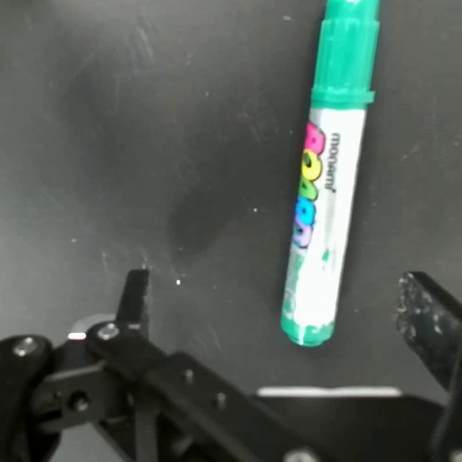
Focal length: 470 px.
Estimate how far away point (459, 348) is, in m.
0.13
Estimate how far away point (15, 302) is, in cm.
18.4
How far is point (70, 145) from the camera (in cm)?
16.1
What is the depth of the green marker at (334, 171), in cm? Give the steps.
Actual size ≈ 1.8 cm
Edges: (301, 167), (356, 175)
Size in pixels = √((356 - 301)² + (175 - 167)²) = 56 px
Depth = focal length × actual size / size in pixels = 470 × 1.8 / 56 = 15.1 cm
